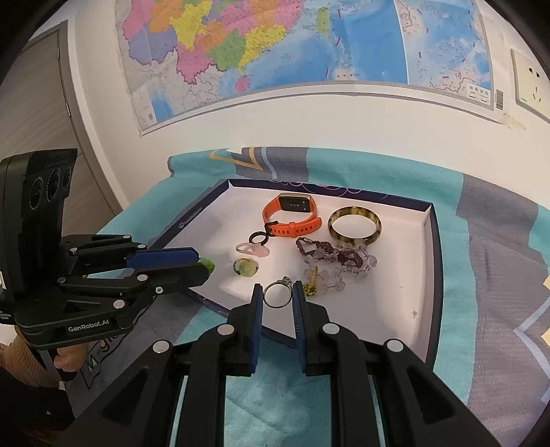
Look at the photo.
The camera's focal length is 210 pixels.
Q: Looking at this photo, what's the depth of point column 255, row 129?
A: 36.3 centimetres
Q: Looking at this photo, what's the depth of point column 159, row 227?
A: 31.9 centimetres
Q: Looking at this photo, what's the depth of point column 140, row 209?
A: 39.5 centimetres
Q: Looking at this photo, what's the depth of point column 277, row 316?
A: 16.8 centimetres
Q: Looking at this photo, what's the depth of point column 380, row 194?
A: 22.0 centimetres
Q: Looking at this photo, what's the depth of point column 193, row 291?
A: 16.9 centimetres
